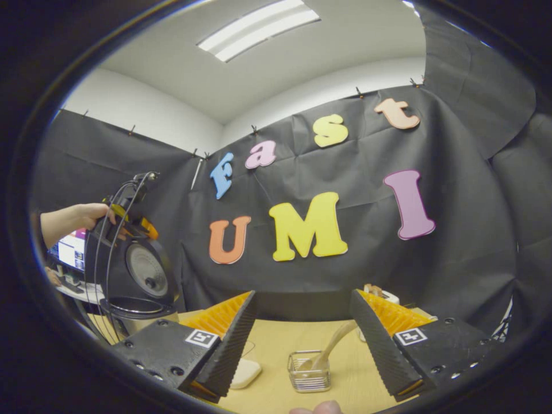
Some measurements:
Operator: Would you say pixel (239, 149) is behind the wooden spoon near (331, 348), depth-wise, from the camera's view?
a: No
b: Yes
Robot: b
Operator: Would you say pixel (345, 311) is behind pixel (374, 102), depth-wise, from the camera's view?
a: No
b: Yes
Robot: a
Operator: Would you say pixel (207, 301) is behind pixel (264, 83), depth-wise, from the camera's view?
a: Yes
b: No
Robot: b
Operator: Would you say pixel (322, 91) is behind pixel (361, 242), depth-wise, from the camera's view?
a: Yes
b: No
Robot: a
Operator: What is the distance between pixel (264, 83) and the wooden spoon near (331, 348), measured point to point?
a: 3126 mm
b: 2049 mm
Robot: a
